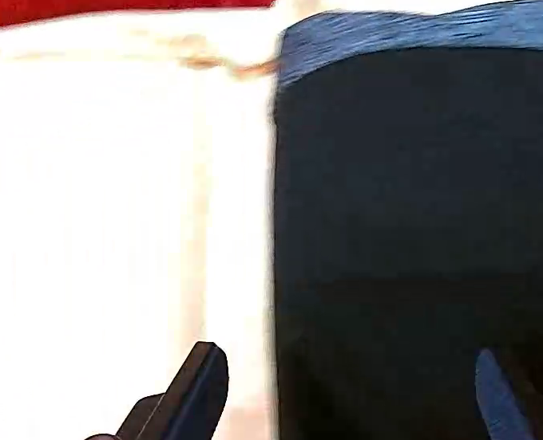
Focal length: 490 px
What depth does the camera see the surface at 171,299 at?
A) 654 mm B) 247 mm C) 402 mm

B

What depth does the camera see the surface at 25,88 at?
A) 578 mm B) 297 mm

B

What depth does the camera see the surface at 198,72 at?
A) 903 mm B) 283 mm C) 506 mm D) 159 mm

B

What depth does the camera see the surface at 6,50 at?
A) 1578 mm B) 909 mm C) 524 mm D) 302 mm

D

